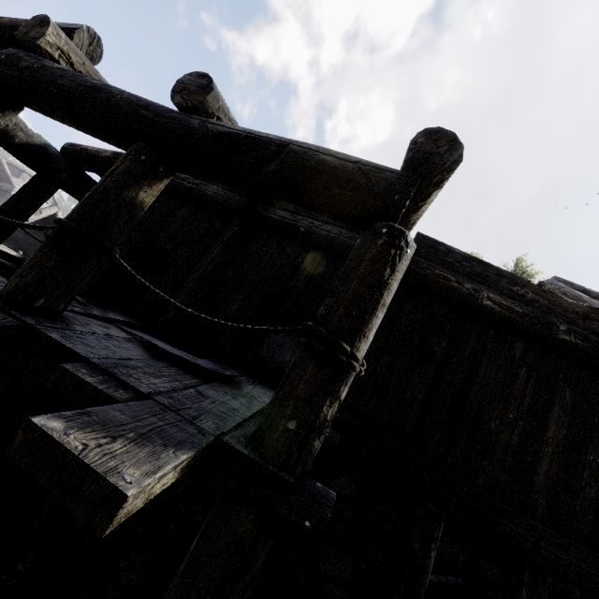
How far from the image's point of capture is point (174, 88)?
285 centimetres

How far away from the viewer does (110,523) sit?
1.01 metres

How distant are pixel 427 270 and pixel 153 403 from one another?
150 inches

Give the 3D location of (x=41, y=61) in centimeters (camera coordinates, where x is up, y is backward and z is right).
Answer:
(247, -310, -267)

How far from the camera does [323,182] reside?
2279mm

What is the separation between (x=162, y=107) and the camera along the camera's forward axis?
108 inches

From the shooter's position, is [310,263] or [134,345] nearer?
[134,345]

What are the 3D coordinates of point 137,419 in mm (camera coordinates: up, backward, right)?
(-605, -1508, -818)

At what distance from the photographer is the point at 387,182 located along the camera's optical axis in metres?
2.21

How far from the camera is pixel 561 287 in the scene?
7.98 meters

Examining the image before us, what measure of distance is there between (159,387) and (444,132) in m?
2.83

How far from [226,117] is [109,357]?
2565 mm

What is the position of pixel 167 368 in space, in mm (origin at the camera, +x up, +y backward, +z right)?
(-604, -2629, -1162)

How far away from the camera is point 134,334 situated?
3.30 meters

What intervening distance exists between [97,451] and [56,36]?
4566mm

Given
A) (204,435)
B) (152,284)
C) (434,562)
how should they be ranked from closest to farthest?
(204,435)
(152,284)
(434,562)

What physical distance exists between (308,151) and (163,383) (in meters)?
2.11

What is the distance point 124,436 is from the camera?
1324 mm

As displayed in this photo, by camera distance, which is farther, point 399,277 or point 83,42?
point 83,42

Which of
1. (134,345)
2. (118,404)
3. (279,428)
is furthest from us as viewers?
(134,345)

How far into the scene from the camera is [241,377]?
364 centimetres

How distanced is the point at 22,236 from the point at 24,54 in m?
19.6

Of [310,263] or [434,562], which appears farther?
[434,562]
